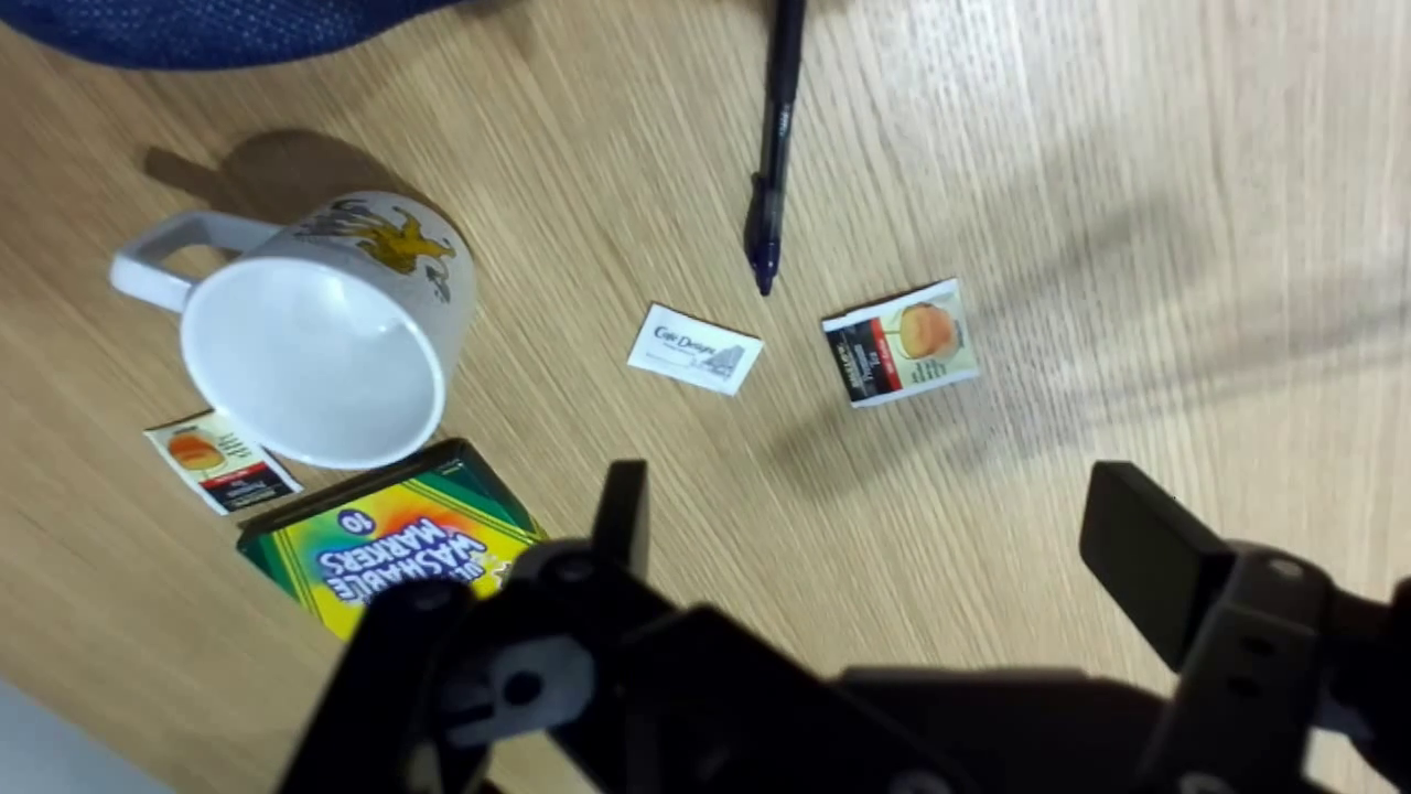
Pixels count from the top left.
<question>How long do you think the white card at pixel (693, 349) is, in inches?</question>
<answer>It measures roughly 2.3 inches.</answer>
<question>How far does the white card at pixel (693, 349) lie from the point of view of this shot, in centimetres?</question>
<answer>39.8 centimetres or so.</answer>
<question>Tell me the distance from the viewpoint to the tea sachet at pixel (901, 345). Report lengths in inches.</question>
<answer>Roughly 15.4 inches.</answer>
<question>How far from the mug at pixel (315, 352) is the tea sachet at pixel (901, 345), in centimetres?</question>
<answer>Straight line: 26.9 centimetres.</answer>
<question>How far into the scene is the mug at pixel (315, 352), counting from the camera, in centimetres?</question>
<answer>About 35.7 centimetres.</answer>
